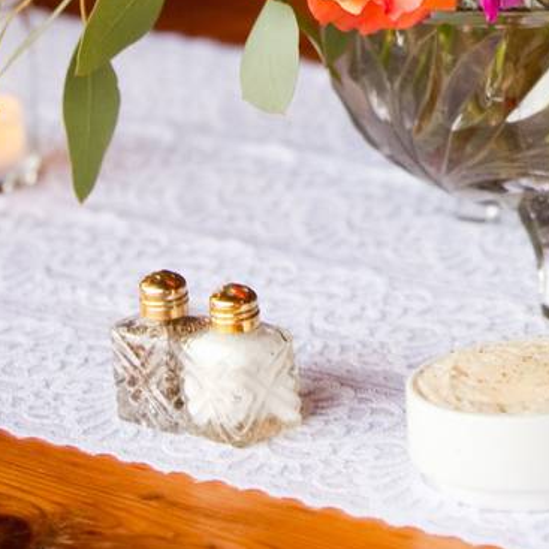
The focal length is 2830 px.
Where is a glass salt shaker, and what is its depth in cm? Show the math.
Pixel: (240, 373)
Edges: (232, 284), (246, 445)
Size in pixels = √((246 − 232)² + (445 − 284)²) = 162 px
True size ≈ 5.1 cm
Depth = focal length × true size ÷ size in pixels = 2830 × 5.1 ÷ 162 = 89.1 cm
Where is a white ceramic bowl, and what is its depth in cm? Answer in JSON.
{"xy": [534, 448], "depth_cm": 83.3}
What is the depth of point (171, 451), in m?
0.89
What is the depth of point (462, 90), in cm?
95.7
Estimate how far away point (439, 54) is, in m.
0.96
